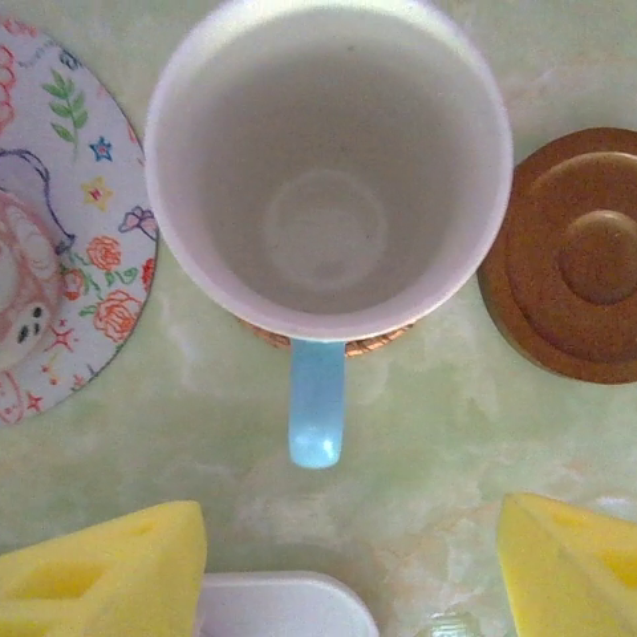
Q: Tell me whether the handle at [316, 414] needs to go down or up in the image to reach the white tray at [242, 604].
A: down
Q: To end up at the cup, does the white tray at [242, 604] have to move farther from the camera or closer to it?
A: closer
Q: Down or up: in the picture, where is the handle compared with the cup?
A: down
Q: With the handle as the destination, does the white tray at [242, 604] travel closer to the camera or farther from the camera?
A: closer
